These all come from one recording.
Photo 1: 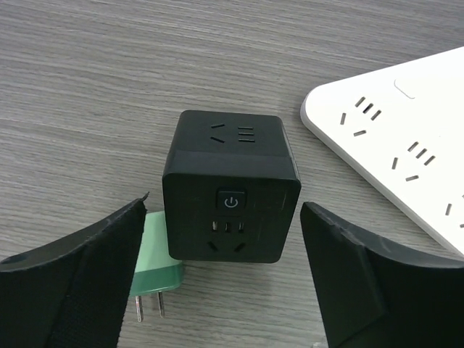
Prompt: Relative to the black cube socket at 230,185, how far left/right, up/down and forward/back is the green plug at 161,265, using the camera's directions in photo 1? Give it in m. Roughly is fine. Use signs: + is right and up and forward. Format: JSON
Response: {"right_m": -0.04, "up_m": -0.05, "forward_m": 0.04}

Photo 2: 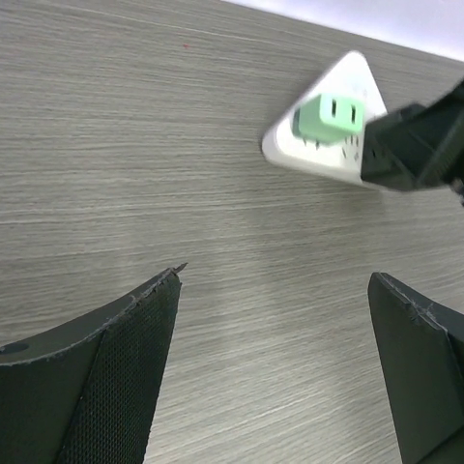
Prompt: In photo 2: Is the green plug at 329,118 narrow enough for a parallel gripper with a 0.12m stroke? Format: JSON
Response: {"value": true}

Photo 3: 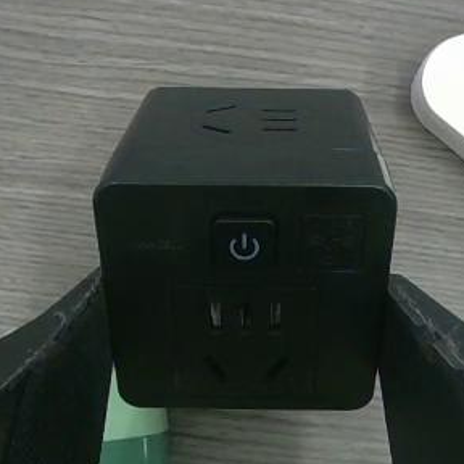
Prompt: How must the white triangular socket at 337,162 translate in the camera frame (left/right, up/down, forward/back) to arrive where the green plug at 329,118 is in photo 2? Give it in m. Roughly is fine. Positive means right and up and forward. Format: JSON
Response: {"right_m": -0.01, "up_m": 0.02, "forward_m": -0.05}

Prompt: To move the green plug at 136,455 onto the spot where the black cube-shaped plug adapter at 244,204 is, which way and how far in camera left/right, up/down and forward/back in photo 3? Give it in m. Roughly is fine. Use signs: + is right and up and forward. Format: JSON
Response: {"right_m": 0.03, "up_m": 0.06, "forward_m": -0.04}

